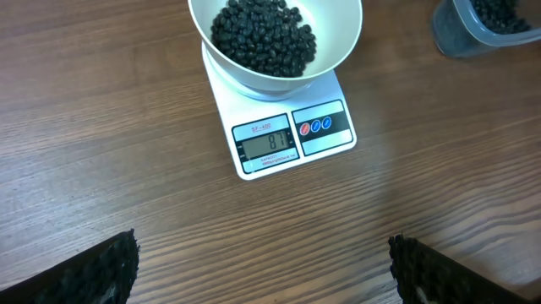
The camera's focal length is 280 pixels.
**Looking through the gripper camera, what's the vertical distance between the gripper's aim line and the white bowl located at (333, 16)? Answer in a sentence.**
Looking through the wrist camera, the vertical separation between the gripper's forward line and the white bowl is 75 mm up.

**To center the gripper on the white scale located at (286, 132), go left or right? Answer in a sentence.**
Relative to my fingers, the white scale is on my right.

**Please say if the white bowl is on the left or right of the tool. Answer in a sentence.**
To line up with the white bowl, the gripper must shift right.

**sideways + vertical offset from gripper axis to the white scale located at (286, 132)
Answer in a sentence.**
In gripper coordinates, pointing the fingers straight at the white scale located at (286, 132) calls for a shift of 17 mm right and 47 mm down.

